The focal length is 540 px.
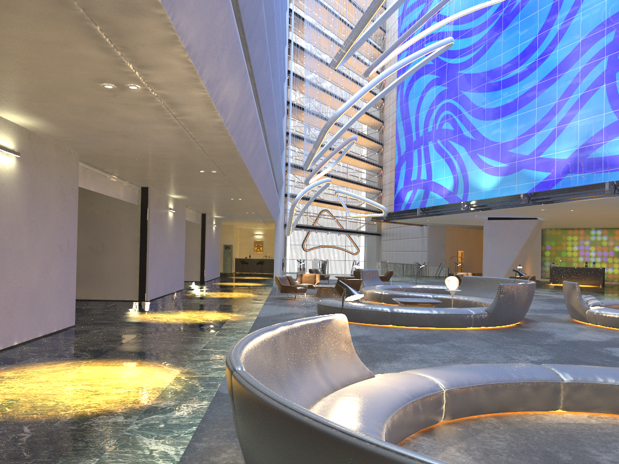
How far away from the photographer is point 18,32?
475cm

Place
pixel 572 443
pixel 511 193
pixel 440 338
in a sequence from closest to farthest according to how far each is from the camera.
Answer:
pixel 572 443 → pixel 440 338 → pixel 511 193

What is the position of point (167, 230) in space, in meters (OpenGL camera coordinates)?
(-4.88, 0.68, -18.43)

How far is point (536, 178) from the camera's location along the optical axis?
2773 cm

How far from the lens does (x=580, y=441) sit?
4.55 metres

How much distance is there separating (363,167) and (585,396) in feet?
185

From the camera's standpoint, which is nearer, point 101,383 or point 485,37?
point 101,383

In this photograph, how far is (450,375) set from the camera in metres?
5.11

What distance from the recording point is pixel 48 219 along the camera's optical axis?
941cm

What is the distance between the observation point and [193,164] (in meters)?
11.7

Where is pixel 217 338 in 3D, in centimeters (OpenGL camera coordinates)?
(-165, -157, -961)

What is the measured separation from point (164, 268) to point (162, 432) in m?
14.0

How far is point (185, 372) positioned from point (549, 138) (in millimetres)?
25369

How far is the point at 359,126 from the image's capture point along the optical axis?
5625 cm

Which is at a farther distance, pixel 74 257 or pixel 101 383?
pixel 74 257

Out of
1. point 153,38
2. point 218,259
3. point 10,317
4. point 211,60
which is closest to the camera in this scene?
point 153,38

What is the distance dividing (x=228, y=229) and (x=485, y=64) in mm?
20415

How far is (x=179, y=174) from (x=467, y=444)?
1074cm

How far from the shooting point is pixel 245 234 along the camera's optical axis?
143 ft

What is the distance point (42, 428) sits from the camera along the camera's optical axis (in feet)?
15.1

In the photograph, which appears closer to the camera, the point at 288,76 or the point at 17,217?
the point at 17,217

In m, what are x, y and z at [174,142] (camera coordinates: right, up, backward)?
(-2.38, 1.90, -9.43)

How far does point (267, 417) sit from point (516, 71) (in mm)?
31419
